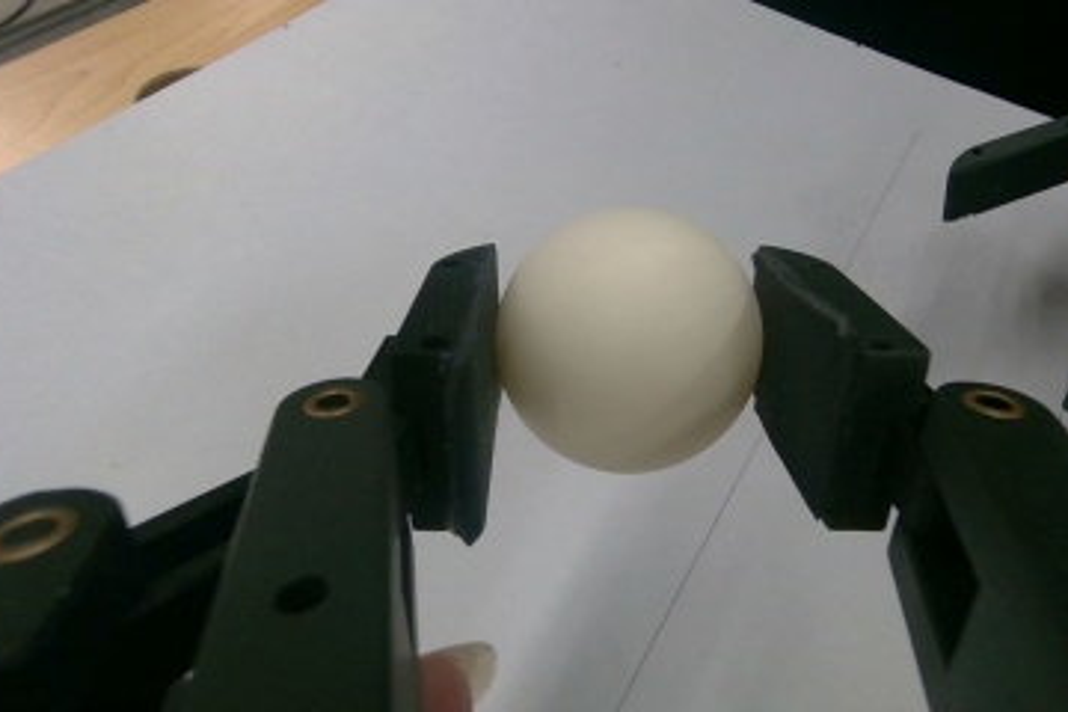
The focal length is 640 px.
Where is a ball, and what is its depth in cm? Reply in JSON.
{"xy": [630, 339], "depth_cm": 9.9}
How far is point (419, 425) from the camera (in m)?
0.083
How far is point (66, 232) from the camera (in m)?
0.238
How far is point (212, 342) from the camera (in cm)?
21.8
